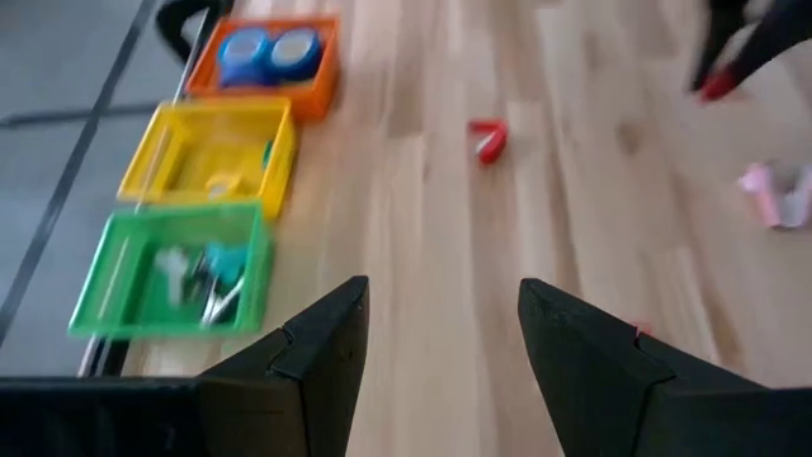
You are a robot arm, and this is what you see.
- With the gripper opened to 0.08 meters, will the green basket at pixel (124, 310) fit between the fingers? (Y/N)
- N
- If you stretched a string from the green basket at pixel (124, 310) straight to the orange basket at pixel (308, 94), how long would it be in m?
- 0.268 meters
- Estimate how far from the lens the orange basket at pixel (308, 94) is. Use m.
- 0.417 meters
